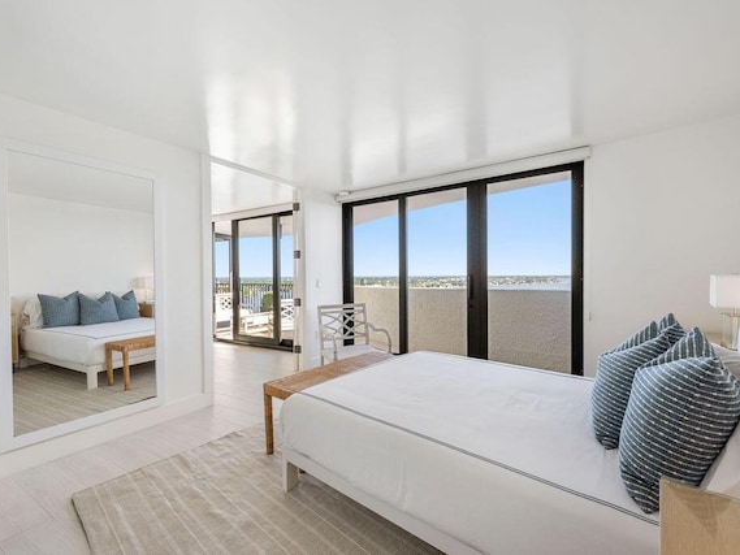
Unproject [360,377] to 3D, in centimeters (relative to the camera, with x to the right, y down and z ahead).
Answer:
(-5, 62, 214)

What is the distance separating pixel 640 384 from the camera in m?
1.11

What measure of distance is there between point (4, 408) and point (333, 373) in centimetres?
203

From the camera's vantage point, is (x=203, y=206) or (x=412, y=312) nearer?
(x=203, y=206)

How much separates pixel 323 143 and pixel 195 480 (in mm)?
2627

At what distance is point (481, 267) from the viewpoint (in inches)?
150

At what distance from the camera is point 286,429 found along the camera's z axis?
6.06 ft

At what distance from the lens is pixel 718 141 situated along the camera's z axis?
8.24 ft

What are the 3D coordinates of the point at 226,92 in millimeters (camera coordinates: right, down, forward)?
(-879, -1138, 2137)

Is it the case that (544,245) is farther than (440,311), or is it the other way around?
(440,311)

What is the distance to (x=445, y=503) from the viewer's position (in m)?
1.21

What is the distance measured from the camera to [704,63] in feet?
6.03

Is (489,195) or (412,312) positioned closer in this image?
(489,195)

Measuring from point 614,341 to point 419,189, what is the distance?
256 centimetres

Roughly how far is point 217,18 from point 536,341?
12.2 feet

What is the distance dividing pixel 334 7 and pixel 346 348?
128 inches

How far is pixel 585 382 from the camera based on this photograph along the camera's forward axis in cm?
197

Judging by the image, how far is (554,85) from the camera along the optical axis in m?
2.06

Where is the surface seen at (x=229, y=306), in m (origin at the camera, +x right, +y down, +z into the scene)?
(-2.55, 0.52, 6.31)

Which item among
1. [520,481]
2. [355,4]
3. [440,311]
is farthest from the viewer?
[440,311]

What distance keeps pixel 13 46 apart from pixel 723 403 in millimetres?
3160

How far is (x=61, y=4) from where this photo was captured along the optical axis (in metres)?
1.45

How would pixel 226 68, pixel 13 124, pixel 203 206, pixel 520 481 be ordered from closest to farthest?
pixel 520 481
pixel 226 68
pixel 13 124
pixel 203 206
